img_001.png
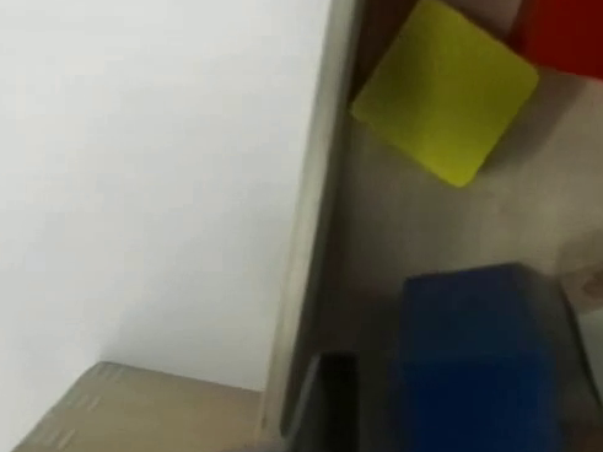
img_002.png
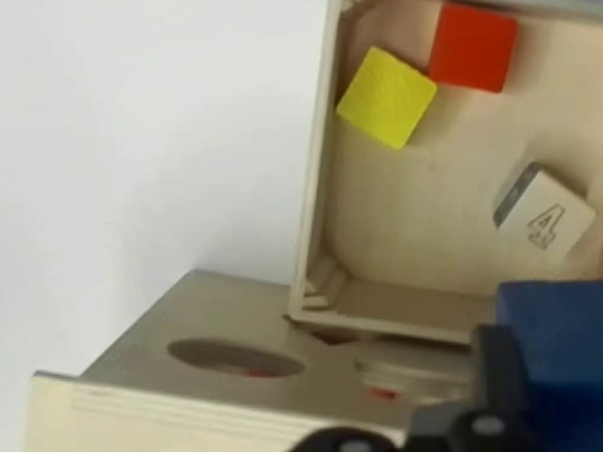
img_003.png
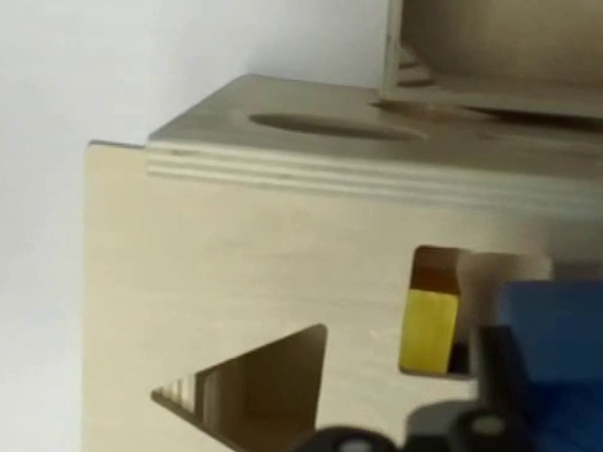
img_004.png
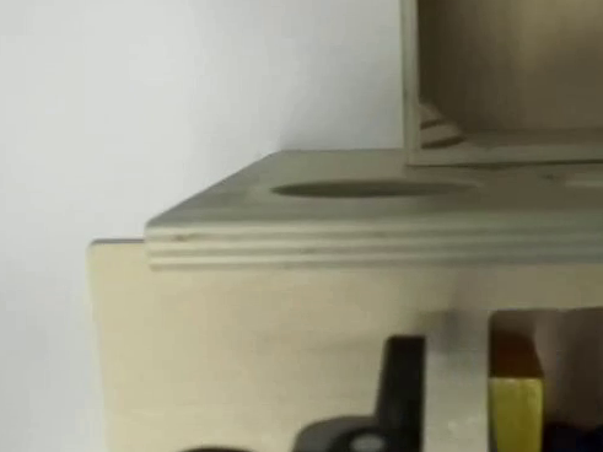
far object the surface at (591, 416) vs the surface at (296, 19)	the surface at (296, 19)
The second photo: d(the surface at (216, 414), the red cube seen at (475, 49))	17.3 centimeters
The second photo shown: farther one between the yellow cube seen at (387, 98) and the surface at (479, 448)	the yellow cube seen at (387, 98)
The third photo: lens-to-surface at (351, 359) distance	23.0 centimeters
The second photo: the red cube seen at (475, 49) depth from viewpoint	34.8 centimeters
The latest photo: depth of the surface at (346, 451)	11.7 centimeters
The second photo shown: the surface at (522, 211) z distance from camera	35.9 centimeters
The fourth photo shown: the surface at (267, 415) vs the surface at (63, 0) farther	the surface at (63, 0)
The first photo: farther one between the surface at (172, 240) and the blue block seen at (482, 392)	the surface at (172, 240)
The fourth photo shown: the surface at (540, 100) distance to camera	29.3 centimeters
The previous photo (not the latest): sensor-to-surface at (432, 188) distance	20.9 centimeters
